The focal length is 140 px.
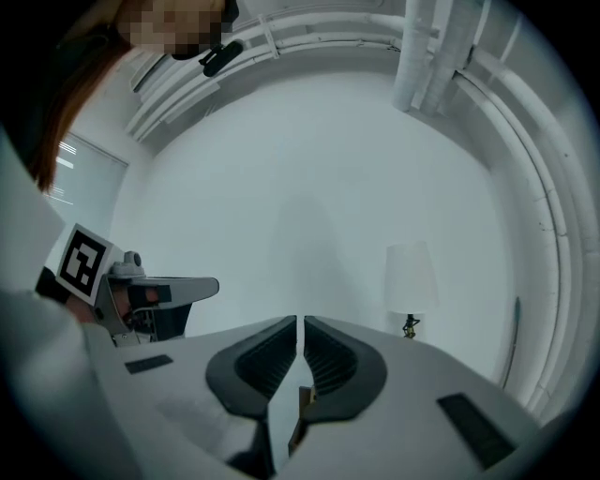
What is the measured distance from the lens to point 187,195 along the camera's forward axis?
0.777 meters

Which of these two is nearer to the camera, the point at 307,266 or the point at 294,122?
the point at 307,266

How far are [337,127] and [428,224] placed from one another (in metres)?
0.628

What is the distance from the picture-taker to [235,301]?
0.566 meters

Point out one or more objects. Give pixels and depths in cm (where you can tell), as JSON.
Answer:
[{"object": "holder", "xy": [304, 401]}, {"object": "white shade", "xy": [410, 274], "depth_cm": 29.0}]

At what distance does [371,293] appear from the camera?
1.493 feet

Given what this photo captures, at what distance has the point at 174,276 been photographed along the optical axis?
69.4cm

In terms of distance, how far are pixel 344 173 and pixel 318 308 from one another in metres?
0.553

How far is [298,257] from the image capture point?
21.19 inches

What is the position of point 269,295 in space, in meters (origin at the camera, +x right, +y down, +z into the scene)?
(-0.123, 0.213, 0.538)

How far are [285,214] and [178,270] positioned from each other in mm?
736

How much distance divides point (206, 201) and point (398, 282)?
37.23 inches

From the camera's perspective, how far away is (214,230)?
2.161 feet

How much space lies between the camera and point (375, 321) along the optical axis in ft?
1.423

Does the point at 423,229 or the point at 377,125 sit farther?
the point at 377,125

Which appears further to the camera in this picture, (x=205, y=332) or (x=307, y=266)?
(x=205, y=332)

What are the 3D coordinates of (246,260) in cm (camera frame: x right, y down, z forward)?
(-23.5, 7.7, 58.7)

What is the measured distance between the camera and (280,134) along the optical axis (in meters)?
0.671
